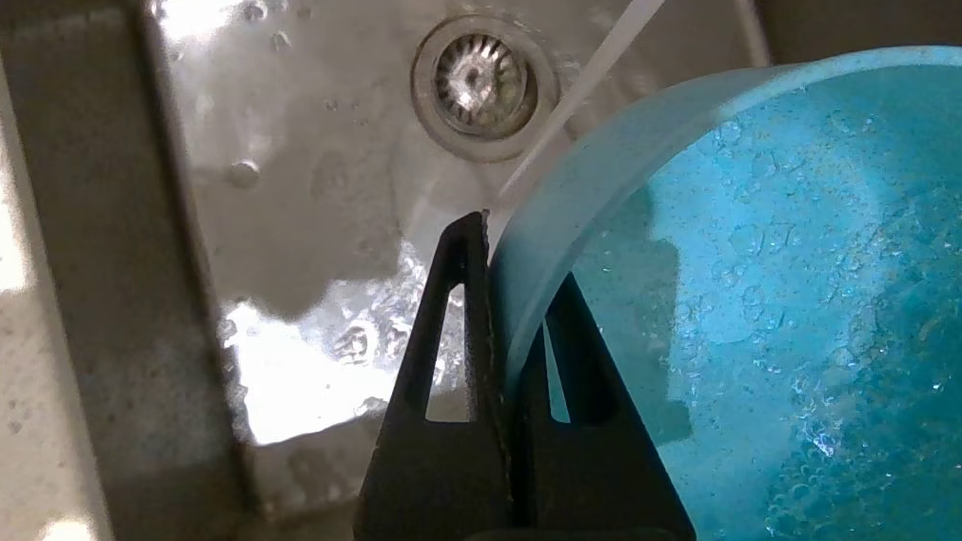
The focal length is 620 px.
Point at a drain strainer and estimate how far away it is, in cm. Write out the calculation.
Position in the image: (481, 68)
Opposite edges: (441, 145), (518, 28)
Apparent size = sqrt((518 - 441)**2 + (145 - 28)**2) = 140 px
Physical size ~ 11.1 cm
Depth = focal length * physical size / apparent size = 620 * 11.1 / 140 = 49.2 cm
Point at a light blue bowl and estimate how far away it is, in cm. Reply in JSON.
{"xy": [786, 219], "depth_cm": 14.9}
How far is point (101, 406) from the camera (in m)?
0.24
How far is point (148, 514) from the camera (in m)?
0.25
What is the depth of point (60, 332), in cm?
21.9
